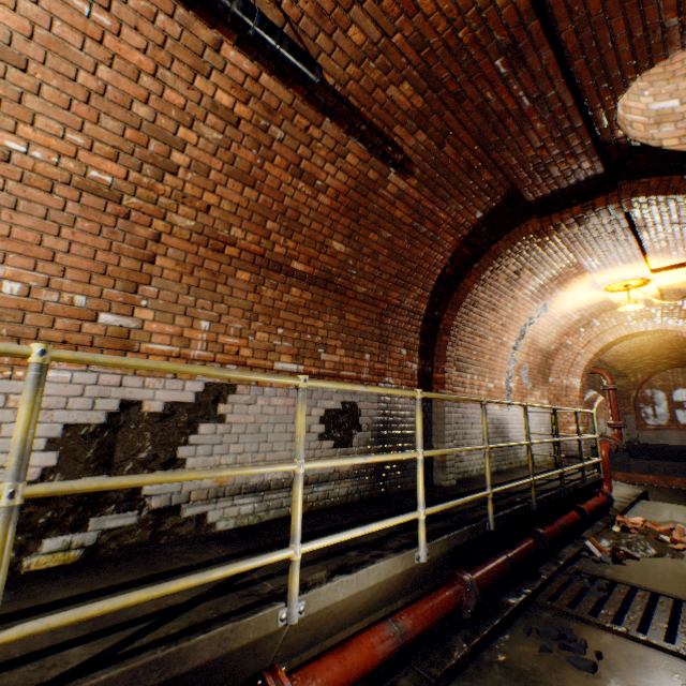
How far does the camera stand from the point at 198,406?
305 centimetres

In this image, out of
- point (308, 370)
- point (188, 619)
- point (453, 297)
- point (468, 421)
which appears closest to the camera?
point (188, 619)

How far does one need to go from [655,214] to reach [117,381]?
670 cm

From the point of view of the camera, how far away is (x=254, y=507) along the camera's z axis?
3293 mm

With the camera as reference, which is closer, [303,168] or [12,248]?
[12,248]

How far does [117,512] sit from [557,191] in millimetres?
5561

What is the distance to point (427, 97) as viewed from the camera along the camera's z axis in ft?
10.2

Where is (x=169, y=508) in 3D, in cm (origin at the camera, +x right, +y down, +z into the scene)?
(-141, 135, 279)

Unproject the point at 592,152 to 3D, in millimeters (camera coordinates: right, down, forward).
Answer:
(2603, -1987, 3582)

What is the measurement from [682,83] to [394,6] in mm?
3407

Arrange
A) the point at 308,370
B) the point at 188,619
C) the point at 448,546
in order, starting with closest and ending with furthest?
the point at 188,619
the point at 448,546
the point at 308,370

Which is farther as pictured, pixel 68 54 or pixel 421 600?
pixel 421 600

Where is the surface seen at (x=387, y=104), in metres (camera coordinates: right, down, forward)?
(0.40, -2.15, 3.10)

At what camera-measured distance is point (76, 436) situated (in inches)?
96.2

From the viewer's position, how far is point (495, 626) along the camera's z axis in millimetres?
3221

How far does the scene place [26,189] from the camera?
7.55 ft

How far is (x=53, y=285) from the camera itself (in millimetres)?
2430

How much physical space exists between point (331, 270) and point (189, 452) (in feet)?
7.93

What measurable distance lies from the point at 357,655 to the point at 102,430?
234 centimetres

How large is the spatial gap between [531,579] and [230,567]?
411 cm

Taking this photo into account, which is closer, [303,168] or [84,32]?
[84,32]

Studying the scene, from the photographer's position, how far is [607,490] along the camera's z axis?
291 inches

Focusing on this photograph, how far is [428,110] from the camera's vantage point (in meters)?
3.22
